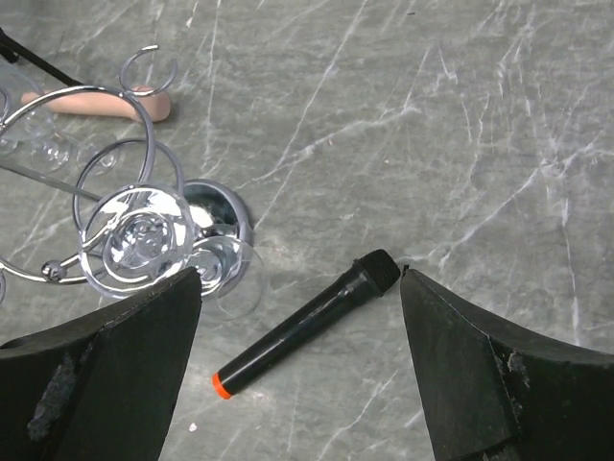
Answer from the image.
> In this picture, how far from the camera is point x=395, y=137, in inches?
About 18.7 in
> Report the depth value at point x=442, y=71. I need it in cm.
About 48.3 cm
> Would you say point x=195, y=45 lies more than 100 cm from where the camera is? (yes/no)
No
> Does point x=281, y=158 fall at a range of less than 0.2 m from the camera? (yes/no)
No
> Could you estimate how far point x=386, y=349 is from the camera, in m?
About 0.421 m
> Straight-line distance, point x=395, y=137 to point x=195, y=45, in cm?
About 33.5 cm
